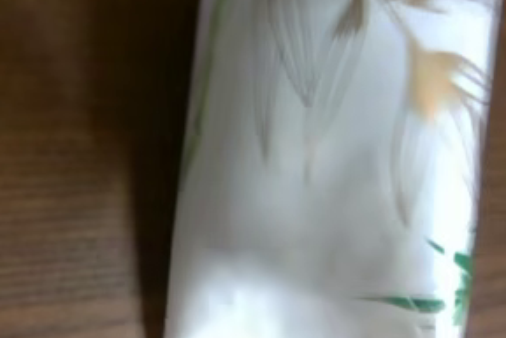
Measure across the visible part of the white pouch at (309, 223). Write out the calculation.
Actual span ~ 5.4 cm
Endpoints: (177, 209), (474, 242)
Apparent span = sqrt((474 - 177)**2 + (242 - 209)**2) = 299 px
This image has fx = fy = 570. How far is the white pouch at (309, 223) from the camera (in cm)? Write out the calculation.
Distance = focal length * actual span / apparent span = 570 * 5.4 / 299 = 10.3 cm
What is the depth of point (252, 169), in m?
0.101
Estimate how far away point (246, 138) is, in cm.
10.0
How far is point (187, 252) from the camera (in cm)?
11.2
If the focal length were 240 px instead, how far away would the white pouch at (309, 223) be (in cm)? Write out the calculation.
Distance = focal length * actual span / apparent span = 240 * 5.4 / 299 = 4.3 cm
